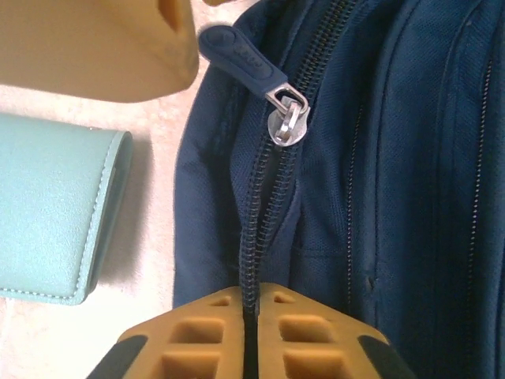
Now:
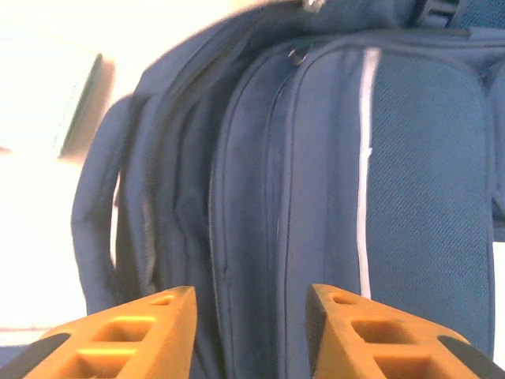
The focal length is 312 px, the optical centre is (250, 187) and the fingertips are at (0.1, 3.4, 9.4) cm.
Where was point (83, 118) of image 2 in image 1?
[118, 222]
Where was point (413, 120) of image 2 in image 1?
out of view
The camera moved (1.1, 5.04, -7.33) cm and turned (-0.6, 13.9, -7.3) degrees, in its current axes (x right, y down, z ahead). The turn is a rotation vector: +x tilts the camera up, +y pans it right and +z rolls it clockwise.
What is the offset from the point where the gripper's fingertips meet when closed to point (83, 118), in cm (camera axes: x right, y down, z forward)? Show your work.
Same point in image 1: (118, 222)
Lens distortion: small
Corrected for the turn = (118, 222) rotated by (0.6, -13.9, 7.3) degrees = (13, 199)
Disparity in y = 199 − 118 = 81 px
Pixels from centre = 199 − 187 = 12 px
Depth = (focal length × move down − pixels from centre × move ahead) ÷ disparity = (312 × 5.04 − 12 × (-7.33)) ÷ 81 = (1572.48 − (-87.96)) ÷ 81 = 1660.44 ÷ 81 = 20.5 cm
Right of the camera = (x − centre x) × depth ÷ focal length = (83 − 250) × 20.5 ÷ 312 = -11.0 cm
Down from the camera = (y − centre y) × depth ÷ focal length = (118 − 187) × 20.5 ÷ 312 = -4.5 cm
Offset = (right, down, depth) − fingertips = (-11.0, -4.5, 20.5) − (0.1, 3.4, 9.4) = (-11.1, -7.9, 11.1) cm
Would the fingertips close on that exact spot? no
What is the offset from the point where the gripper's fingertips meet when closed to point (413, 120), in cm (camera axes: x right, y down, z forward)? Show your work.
Same point in image 1: out of view, so can't triangulate
Estimated depth ≈ 19.3 cm
Right of the camera = (x − centre x) × depth ÷ focal length = (413 − 250) × 19.3 ÷ 312 = 10.1 cm
Down from the camera = (y − centre y) × depth ÷ focal length = (120 − 187) × 19.3 ÷ 312 = -4.1 cm
Offset = (right, down, depth) − fingertips = (10.1, -4.1, 19.3) − (0.1, 3.4, 9.4) = (10.0, -7.5, 9.9) cm
Would the fingertips close on that exact spot? no
